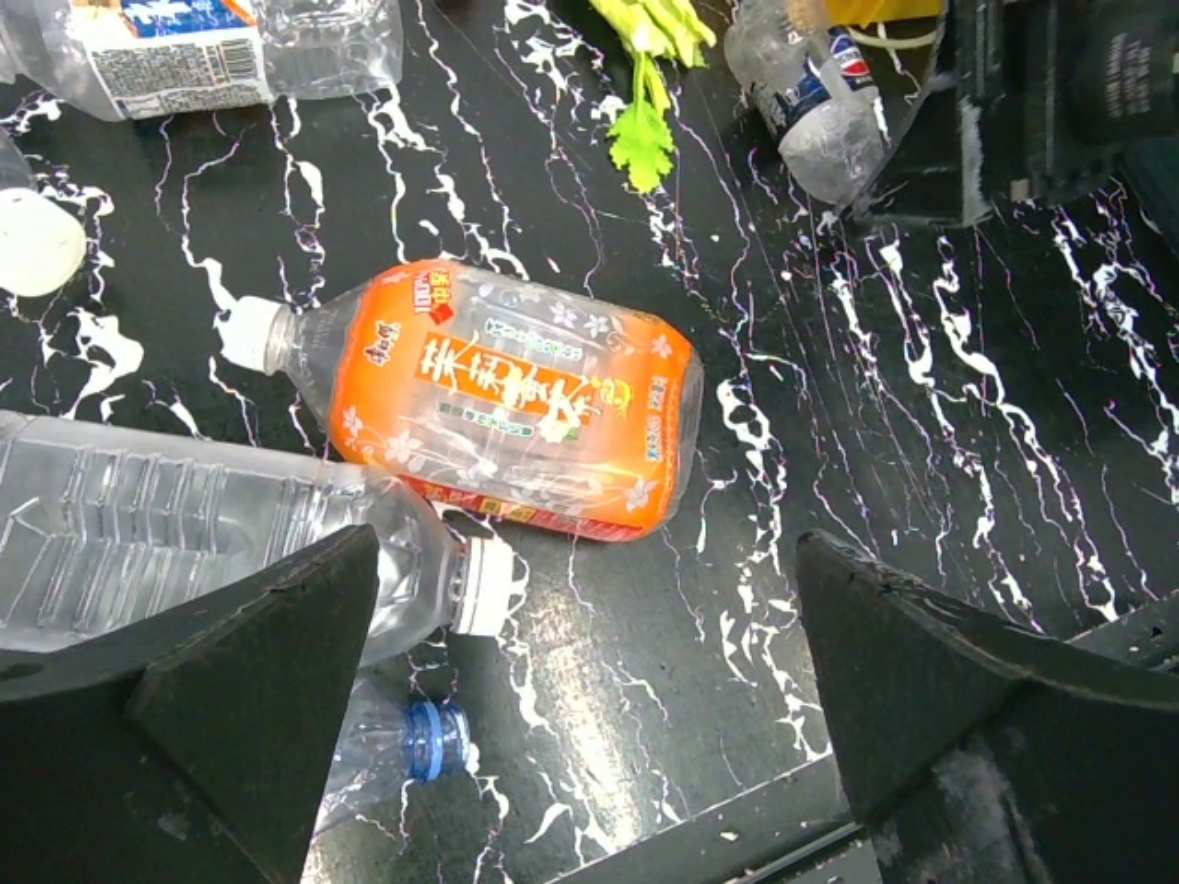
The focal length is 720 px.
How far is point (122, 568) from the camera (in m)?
0.245
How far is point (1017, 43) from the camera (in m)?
0.294
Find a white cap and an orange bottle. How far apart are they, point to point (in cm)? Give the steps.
White cap: at (43, 238), depth ≈ 28.9 cm
Orange bottle: at (529, 404), depth ≈ 29.2 cm
Difference in the image plane ≈ 20.9 cm
Depth difference = 29.2 - 28.9 = 0.3 cm
Total distance = sqrt(difference in the image plane^2 + depth difference^2) = sqrt(20.9^2 + 0.3^2) = 20.9 cm
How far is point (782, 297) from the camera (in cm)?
42.7
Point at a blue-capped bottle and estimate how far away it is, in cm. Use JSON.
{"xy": [807, 81], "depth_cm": 40.6}
